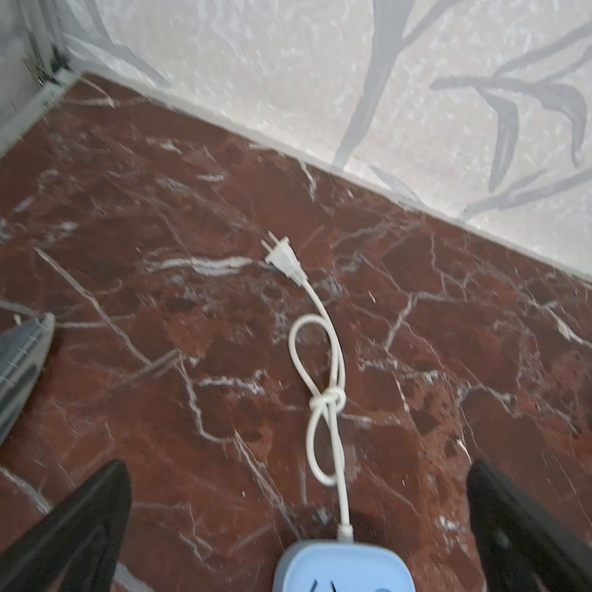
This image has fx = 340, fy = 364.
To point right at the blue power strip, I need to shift one centimetre right and seventeen centimetres down.
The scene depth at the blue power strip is twenty-three centimetres.
